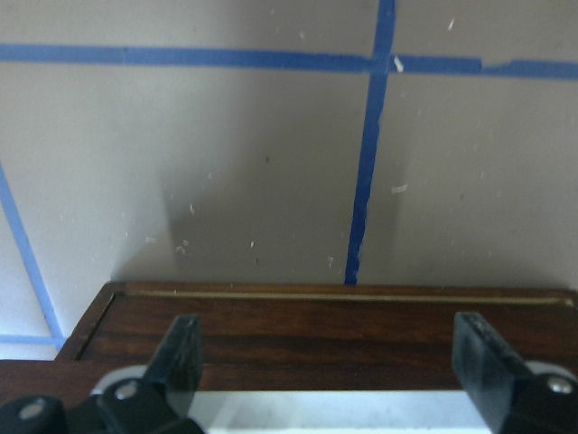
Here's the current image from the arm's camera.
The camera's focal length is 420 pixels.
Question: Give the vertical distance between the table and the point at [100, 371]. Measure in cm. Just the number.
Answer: 11.1

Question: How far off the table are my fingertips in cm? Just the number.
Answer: 12.5

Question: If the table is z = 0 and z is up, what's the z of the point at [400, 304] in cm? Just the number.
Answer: 1.6

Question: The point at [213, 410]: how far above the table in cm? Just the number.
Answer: 11.8

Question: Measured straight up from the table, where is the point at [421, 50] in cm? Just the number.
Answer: 0.0

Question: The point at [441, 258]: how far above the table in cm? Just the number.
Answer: 0.0

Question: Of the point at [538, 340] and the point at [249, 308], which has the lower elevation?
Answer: point at [249, 308]

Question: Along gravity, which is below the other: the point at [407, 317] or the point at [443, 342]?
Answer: point at [407, 317]

